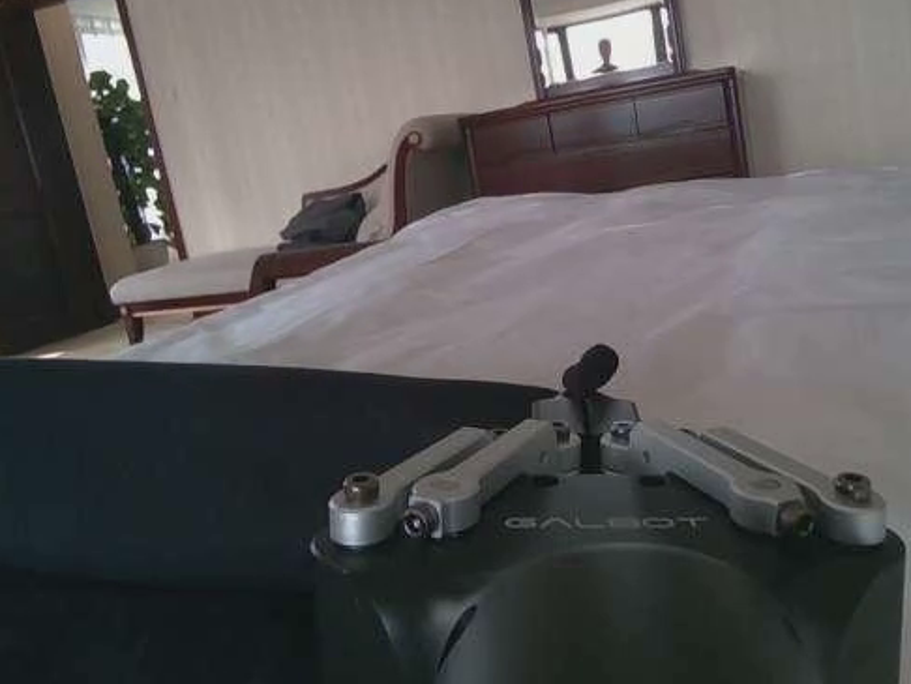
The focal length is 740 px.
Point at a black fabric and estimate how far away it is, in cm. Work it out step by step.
Pixel: (330, 220)
Edges: (281, 230), (364, 214)
Size in pixels = √((364 - 281)² + (230 - 214)²) = 85 px
Real size ≈ 41.3 cm
Distance = focal length × real size / size in pixels = 740 × 41.3 / 85 = 359.6 cm
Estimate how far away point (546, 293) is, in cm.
66.7
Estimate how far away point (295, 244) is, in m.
3.39
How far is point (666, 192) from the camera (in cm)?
123.1
